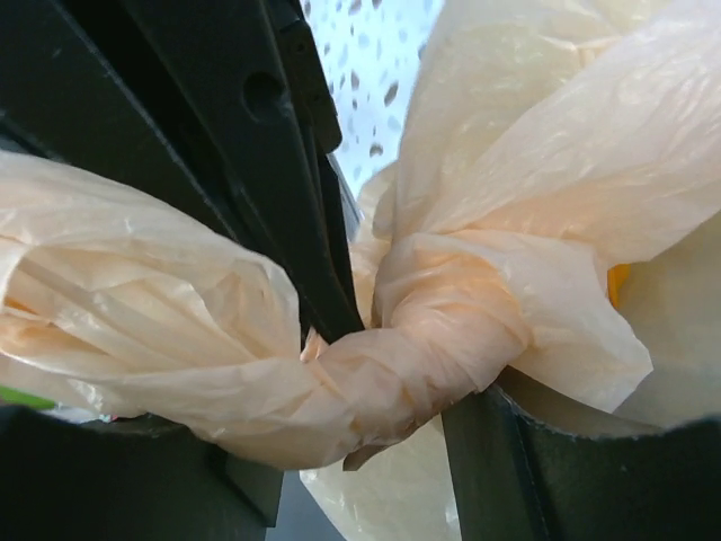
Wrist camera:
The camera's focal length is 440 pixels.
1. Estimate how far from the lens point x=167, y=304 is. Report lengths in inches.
I'd estimate 2.9 in.
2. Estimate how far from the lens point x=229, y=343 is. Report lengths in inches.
I'd estimate 3.1 in.
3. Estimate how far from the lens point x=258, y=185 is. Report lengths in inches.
I'd estimate 3.5 in.
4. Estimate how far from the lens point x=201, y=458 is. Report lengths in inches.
I'd estimate 2.5 in.
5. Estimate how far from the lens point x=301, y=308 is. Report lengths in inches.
I'd estimate 3.9 in.
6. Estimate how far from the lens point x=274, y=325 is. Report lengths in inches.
I'd estimate 3.3 in.
